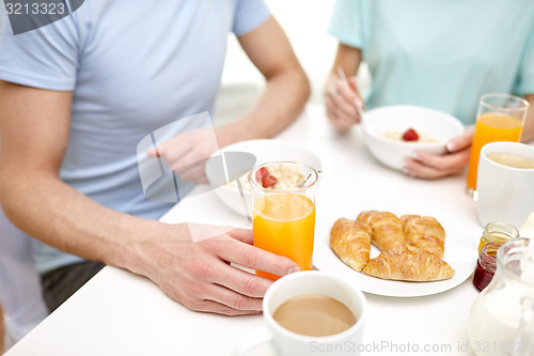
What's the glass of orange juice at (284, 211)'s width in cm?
Roughly 7.9 cm
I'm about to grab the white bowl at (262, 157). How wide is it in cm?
Roughly 16.2 cm
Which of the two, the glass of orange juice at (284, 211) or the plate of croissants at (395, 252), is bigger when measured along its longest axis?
The plate of croissants
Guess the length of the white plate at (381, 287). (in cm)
Roughly 22.3 cm
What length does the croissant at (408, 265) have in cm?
Roughly 11.2 cm
